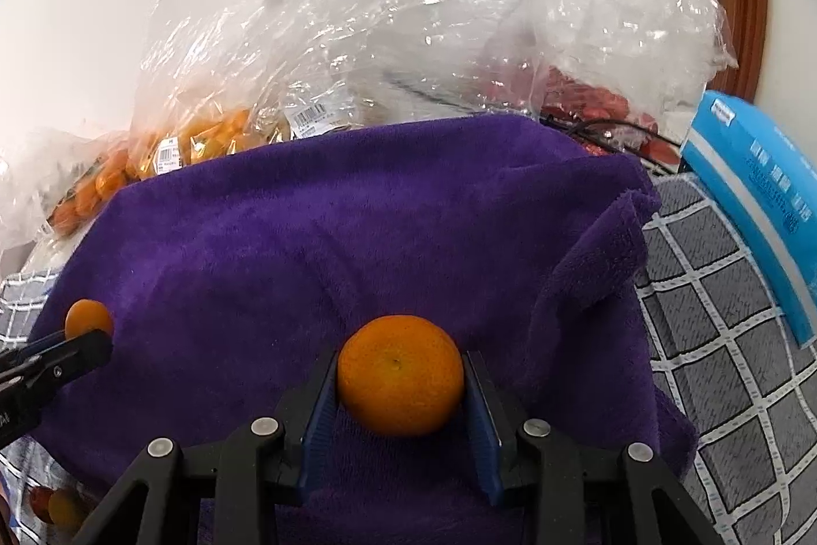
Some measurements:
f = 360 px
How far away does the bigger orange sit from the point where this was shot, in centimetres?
9.6 cm
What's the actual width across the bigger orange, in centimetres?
3.8 cm
